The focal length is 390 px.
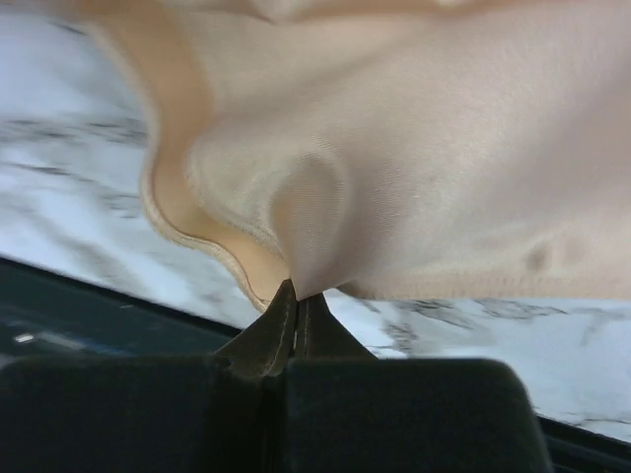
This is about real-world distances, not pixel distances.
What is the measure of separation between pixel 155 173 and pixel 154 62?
0.039m

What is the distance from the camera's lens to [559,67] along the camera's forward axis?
0.359ft

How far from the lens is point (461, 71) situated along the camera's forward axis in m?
0.113

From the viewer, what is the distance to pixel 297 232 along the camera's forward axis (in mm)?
126

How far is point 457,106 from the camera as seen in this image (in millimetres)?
116

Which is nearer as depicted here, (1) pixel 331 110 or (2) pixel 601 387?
(1) pixel 331 110

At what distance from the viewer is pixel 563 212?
136 millimetres

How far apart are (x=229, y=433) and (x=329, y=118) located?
0.325 ft

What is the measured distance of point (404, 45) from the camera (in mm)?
115

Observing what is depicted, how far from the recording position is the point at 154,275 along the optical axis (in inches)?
8.53

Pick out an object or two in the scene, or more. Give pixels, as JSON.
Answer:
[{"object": "napkin", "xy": [414, 168]}]

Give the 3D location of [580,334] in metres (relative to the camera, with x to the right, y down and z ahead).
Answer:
(0.120, 0.044, 0.176)

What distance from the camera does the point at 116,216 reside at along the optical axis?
0.634ft

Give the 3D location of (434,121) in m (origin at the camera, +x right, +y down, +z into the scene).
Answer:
(0.036, -0.036, 0.118)

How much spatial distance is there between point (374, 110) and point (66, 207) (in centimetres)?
16.8

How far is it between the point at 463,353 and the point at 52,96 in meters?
0.224

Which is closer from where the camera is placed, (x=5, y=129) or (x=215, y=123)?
(x=215, y=123)
